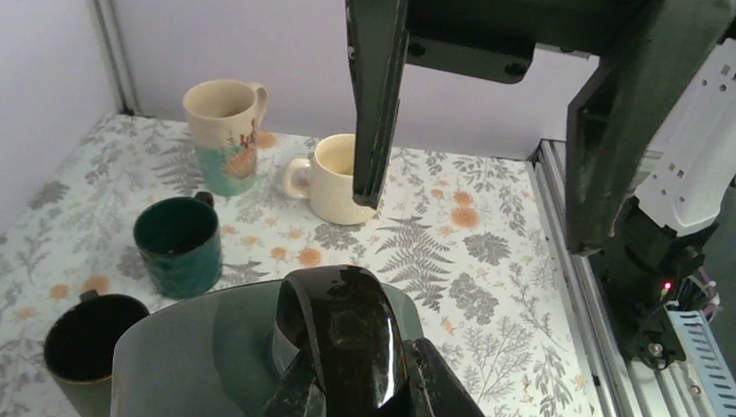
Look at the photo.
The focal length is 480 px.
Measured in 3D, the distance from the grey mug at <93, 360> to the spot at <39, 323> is one hundred thirty-four millimetres.
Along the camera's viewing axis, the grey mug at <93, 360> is four hundred twenty-nine millimetres out.
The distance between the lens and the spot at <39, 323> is five hundred ten millimetres.
